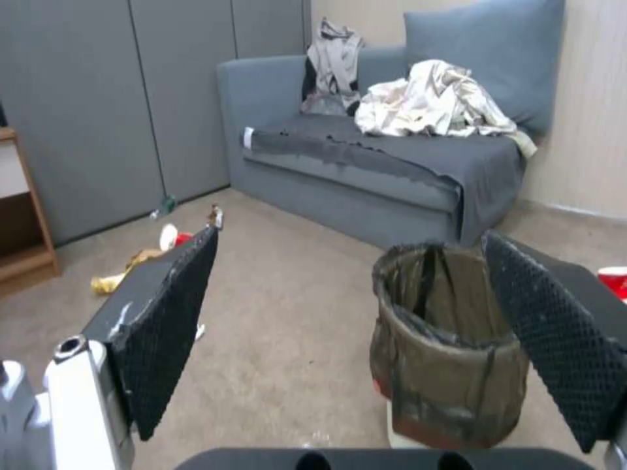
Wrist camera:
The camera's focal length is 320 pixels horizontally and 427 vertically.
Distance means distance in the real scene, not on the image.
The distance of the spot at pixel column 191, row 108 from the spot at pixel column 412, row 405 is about 1.70m.
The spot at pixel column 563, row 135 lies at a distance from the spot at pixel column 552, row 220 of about 0.28m.
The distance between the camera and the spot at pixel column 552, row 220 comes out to 1.31m.
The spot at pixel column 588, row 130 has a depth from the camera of 1.28m.
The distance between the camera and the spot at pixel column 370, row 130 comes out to 1.31m.
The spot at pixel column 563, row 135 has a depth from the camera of 1.34m.
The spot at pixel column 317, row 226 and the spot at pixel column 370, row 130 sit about 0.39m from each other.
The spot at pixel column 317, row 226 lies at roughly 1.45m from the camera.
